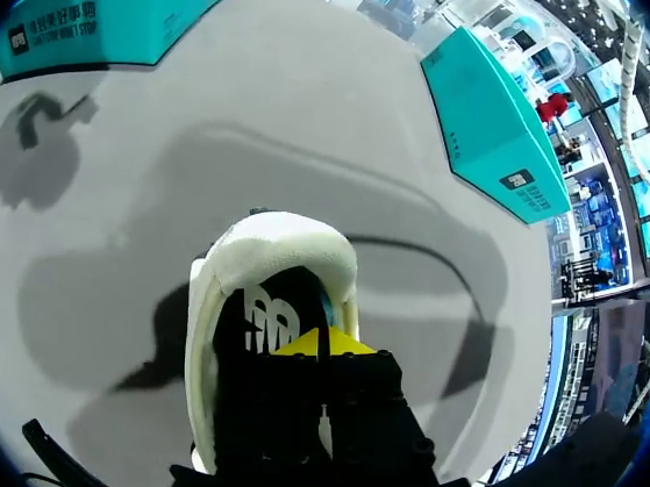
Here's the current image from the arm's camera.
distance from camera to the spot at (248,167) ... 192 millimeters
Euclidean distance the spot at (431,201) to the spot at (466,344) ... 196 millimeters
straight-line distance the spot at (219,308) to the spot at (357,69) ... 353 millimeters
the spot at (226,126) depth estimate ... 190 millimeters
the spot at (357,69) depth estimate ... 288 millimeters
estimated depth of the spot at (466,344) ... 270 millimeters
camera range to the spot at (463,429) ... 245 millimeters
